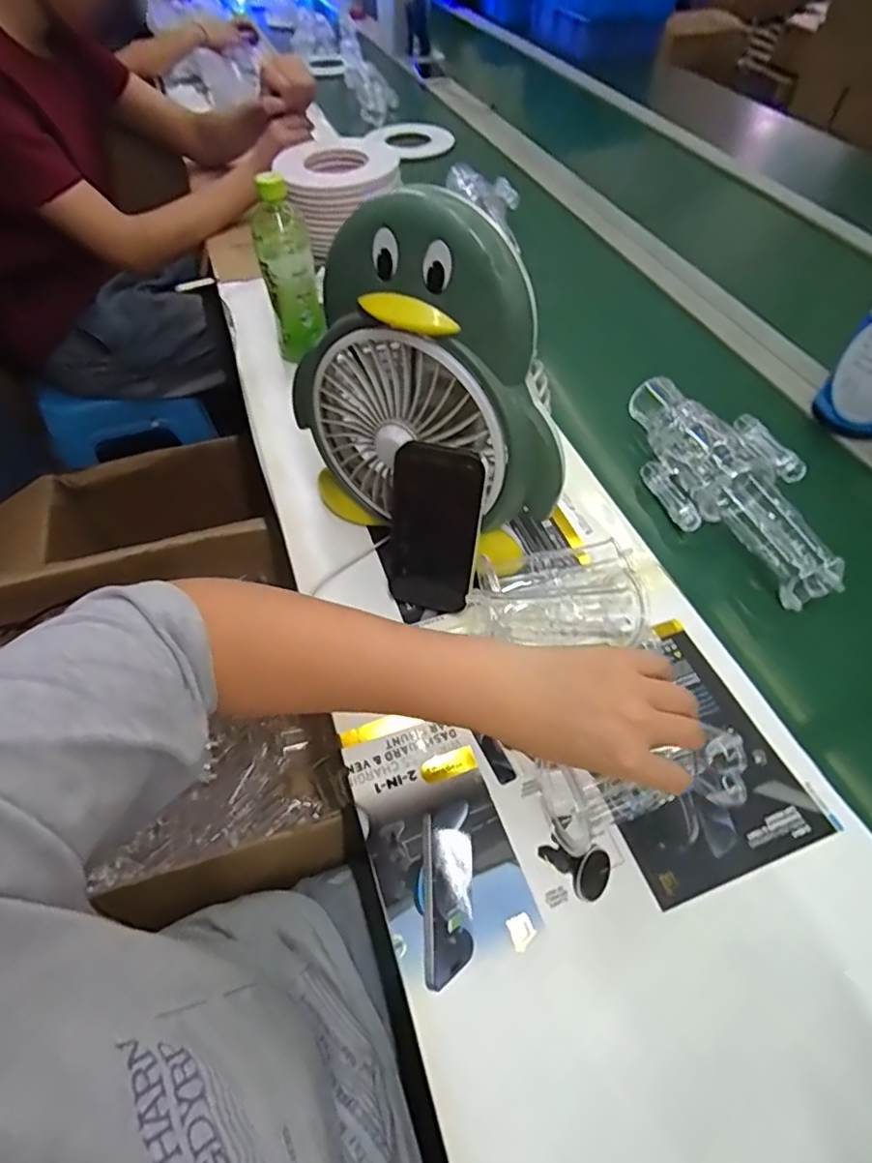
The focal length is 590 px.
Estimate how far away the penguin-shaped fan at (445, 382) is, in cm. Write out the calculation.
Opposite edges: (387, 193), (387, 524)
Actual size across the line of sight ≈ 27.9 cm
Apparent size = 524 - 193 = 331 px
Distance from the camera = focal length × actual size / apparent size = 590 × 27.9 / 331 = 49.7 cm
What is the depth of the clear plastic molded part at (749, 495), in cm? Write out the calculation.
Opposite edges: (631, 395), (843, 589)
Actual size across the line of sight ≈ 29.7 cm
Apparent size = √((843 - 631)² + (589 - 395)²) = 287 px
Distance from the camera = focal length × actual size / apparent size = 590 × 29.7 / 287 = 61.1 cm
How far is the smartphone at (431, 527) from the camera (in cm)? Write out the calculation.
Opposite edges: (442, 446), (423, 611)
Actual size across the line of sight ≈ 14.2 cm
Apparent size = √((442 - 423)² + (611 - 446)²) = 166 px
Distance from the camera = focal length × actual size / apparent size = 590 × 14.2 / 166 = 50.5 cm
